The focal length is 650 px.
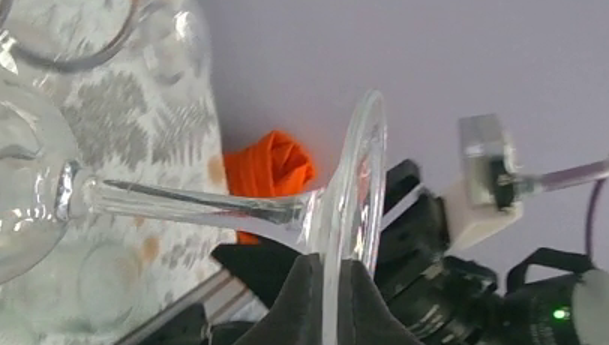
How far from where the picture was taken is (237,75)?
93.3 cm

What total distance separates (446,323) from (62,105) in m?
0.423

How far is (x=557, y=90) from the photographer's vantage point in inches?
31.07

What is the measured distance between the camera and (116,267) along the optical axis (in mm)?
663

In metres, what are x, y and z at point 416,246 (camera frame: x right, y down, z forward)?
(0.063, 0.042, 0.358)

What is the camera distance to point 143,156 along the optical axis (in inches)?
28.59

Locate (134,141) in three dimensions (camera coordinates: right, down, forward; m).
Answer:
(-0.184, -0.033, 0.716)

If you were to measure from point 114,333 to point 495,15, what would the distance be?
22.65 inches

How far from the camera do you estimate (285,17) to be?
0.889 metres

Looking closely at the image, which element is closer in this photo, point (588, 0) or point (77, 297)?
point (77, 297)

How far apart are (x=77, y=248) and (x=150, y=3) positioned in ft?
1.037

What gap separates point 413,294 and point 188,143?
1.637 ft

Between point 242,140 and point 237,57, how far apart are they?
0.389 feet

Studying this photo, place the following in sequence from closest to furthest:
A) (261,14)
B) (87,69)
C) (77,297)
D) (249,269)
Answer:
1. (249,269)
2. (77,297)
3. (87,69)
4. (261,14)

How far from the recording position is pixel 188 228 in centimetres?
78.6

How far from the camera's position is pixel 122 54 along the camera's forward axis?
71.4 cm

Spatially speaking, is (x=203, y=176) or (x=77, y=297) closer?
(x=77, y=297)

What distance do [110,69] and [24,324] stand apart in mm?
278

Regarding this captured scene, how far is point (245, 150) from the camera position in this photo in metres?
0.912

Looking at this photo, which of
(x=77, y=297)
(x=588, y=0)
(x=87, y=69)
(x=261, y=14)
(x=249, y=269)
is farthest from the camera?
(x=261, y=14)

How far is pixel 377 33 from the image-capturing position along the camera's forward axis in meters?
0.853

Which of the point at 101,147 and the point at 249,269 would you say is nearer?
the point at 249,269

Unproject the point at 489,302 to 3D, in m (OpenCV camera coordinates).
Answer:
(0.114, 0.080, 0.389)
